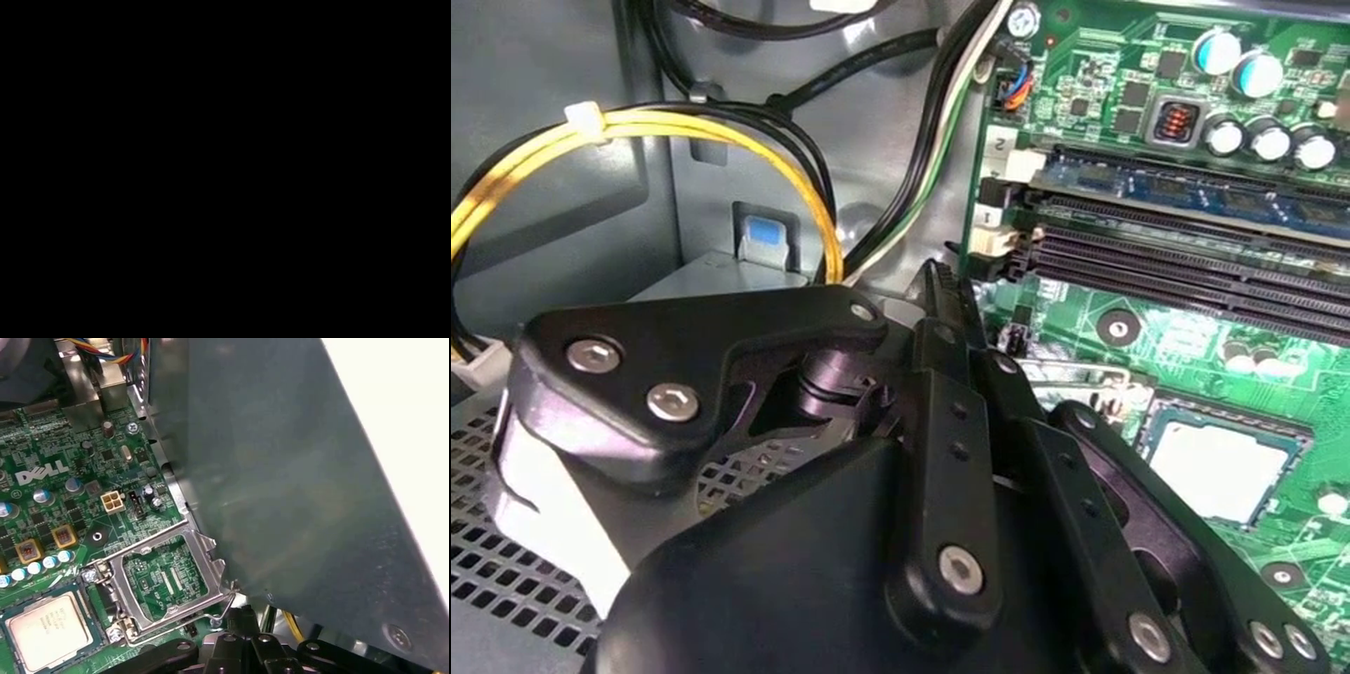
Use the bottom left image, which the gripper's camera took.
Point (386,464) is at a depth of 0.05 m.
In the comparison between point (188,422) and point (21,561), the closer to the camera is point (188,422).
The camera is separated from the green board at (63,443) by 0.16 m.
